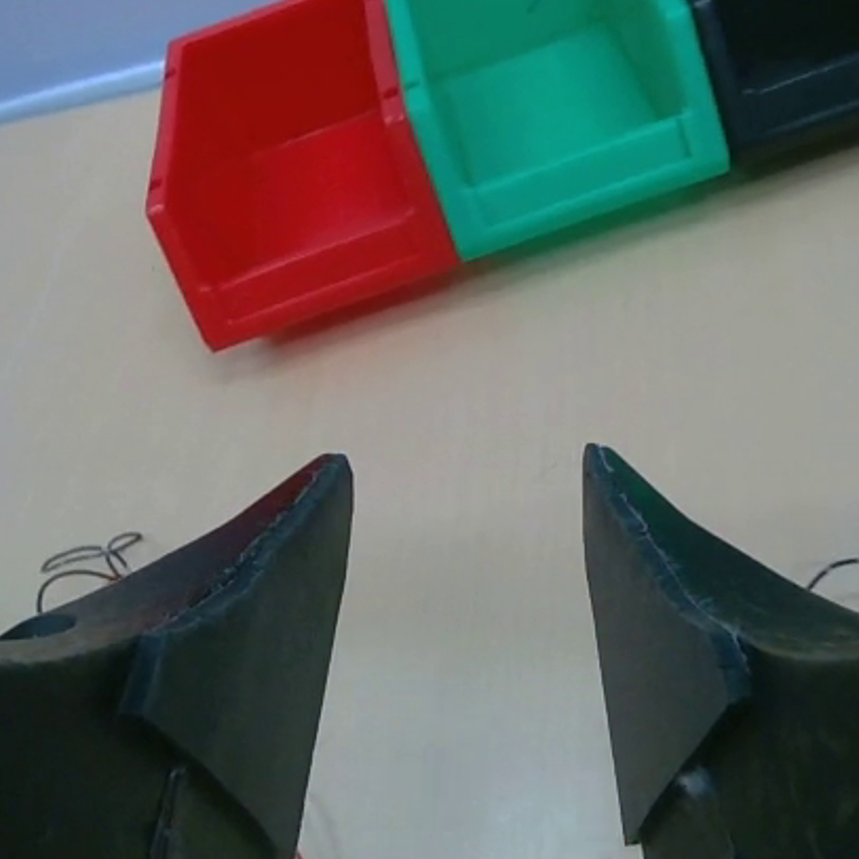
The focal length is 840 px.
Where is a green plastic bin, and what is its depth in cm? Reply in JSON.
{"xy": [547, 51], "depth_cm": 47.3}
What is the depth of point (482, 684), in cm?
27.9
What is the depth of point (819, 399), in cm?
30.5
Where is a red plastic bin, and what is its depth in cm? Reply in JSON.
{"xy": [294, 210], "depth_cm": 45.6}
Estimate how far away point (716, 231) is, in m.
0.365
